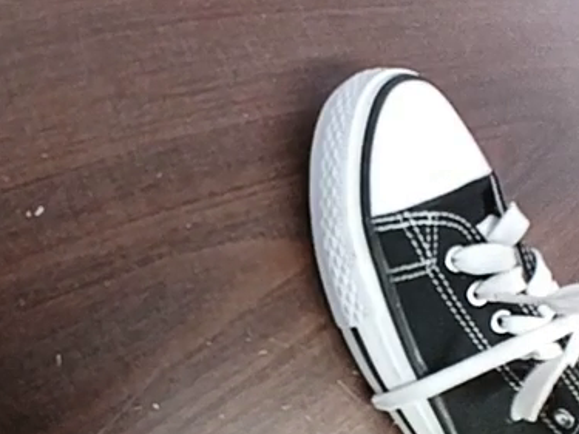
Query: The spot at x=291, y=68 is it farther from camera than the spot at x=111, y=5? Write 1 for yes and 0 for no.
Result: 1
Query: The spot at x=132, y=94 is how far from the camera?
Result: 17.5 centimeters
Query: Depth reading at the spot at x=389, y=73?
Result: 19.0 centimeters
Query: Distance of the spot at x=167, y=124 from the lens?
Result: 17.9 centimeters
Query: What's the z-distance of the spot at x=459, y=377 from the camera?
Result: 16.9 centimeters
